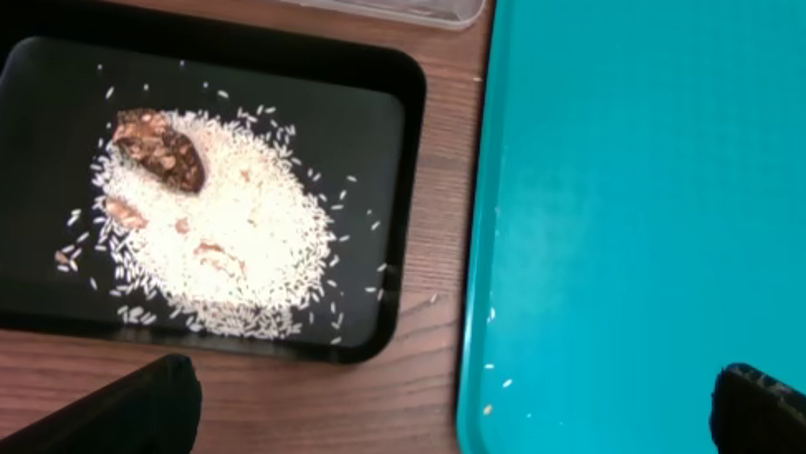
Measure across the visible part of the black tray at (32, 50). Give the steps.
Physical span ≈ 18.6 cm
Edges: (148, 341), (182, 16)
Apparent span = √((182 - 148)² + (341 - 16)²) = 327 px
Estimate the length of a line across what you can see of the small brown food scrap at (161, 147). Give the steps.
Physical span ≈ 2.6 cm
Edges: (146, 168), (174, 130)
Apparent span = √((174 - 146)² + (168 - 130)²) = 47 px
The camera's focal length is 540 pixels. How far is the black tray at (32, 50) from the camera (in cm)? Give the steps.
Depth = focal length × physical span / apparent span = 540 × 18.6 / 327 = 30.7 cm
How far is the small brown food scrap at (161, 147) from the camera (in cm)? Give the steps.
Depth = focal length × physical span / apparent span = 540 × 2.6 / 47 = 29.9 cm
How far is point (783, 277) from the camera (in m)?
0.37
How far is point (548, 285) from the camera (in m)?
0.34
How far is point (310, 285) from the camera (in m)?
0.32
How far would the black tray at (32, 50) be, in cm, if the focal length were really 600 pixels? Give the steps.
Depth = focal length × physical span / apparent span = 600 × 18.6 / 327 = 34.1 cm
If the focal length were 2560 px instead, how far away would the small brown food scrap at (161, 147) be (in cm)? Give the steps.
Depth = focal length × physical span / apparent span = 2560 × 2.6 / 47 = 141.6 cm
